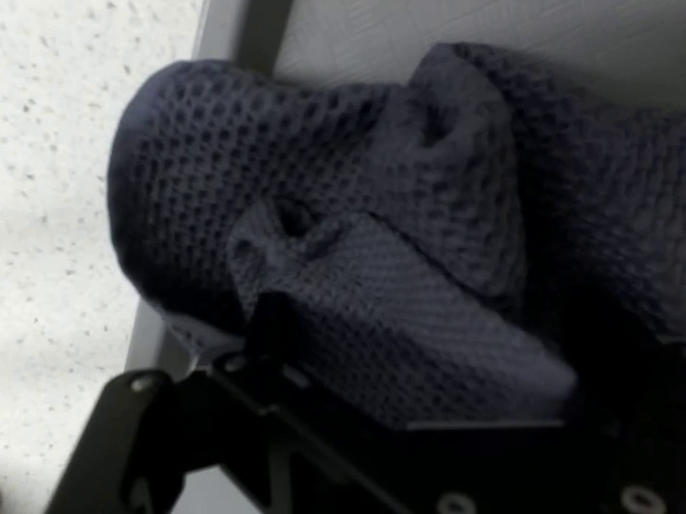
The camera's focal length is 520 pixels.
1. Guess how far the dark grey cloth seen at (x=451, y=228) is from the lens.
5in
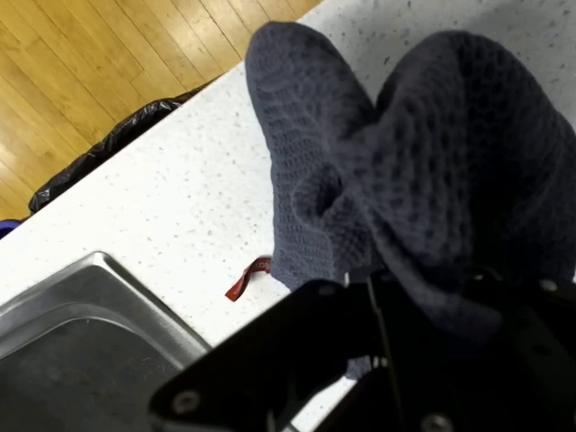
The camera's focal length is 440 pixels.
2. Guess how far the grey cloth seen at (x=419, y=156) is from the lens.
4in
